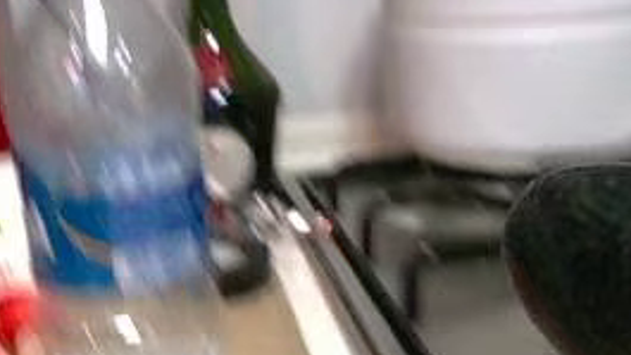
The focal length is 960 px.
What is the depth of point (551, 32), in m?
0.557
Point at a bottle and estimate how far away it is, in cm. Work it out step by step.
Location: (103, 94)
Opposite edges: (29, 245), (202, 226)
Span in the image = √((202 - 29)² + (245 - 226)²) = 174 px
Physical span ≈ 5.5 cm
Distance from the camera = focal length · physical span / span in the image = 960 · 5.5 / 174 = 30.3 cm
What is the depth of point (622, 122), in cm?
57.1
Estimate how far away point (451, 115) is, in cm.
60.1
